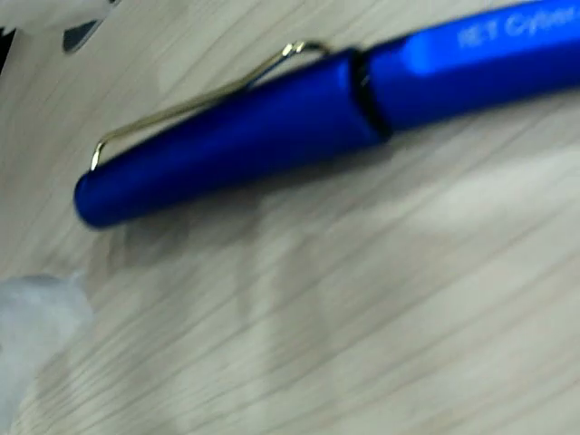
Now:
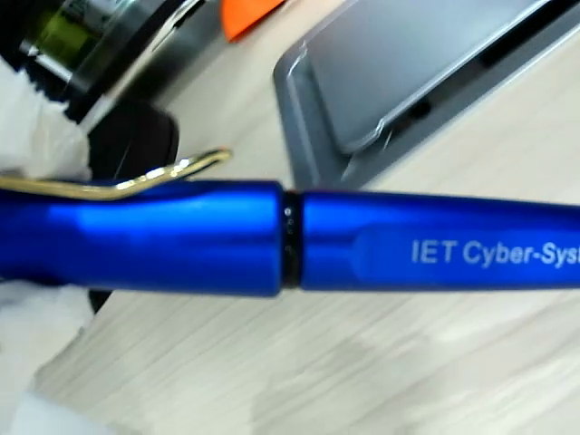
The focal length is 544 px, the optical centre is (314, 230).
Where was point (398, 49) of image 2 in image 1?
out of view
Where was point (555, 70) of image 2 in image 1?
out of view
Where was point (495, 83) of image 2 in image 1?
out of view
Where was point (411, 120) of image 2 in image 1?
out of view
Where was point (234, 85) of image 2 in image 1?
out of view
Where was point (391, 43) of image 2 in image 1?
out of view
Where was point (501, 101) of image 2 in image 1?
out of view
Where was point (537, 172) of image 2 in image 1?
out of view
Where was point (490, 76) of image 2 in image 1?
out of view
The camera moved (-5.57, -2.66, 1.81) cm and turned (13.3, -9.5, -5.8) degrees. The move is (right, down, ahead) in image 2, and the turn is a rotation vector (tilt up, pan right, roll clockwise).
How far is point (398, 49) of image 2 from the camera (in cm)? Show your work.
In image 1: out of view, so can't triangulate
Estimated depth ~ 17.3 cm
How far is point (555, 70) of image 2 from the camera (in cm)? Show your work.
In image 1: out of view, so can't triangulate
Estimated depth ~ 12.6 cm
